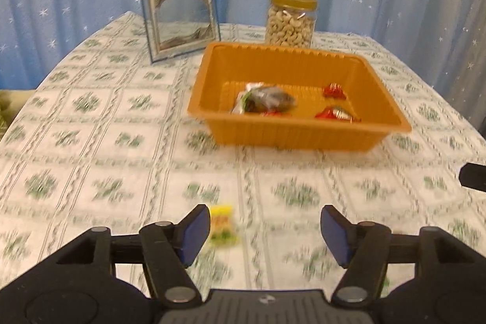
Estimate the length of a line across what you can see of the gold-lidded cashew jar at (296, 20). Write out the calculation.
True size ≈ 9.6 cm
Edges: (267, 16), (315, 23)
Size in the image = √((315 − 267)² + (23 − 16)²) = 49 px
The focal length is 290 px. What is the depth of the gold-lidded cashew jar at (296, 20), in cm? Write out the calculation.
Distance from the camera = focal length × true size / size in the image = 290 × 9.6 / 49 = 56.8 cm
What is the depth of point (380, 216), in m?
0.298
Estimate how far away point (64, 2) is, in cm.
67.7
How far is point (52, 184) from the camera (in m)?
0.269
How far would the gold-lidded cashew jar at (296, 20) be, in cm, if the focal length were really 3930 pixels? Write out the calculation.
Distance from the camera = focal length × true size / size in the image = 3930 × 9.6 / 49 = 770.0 cm
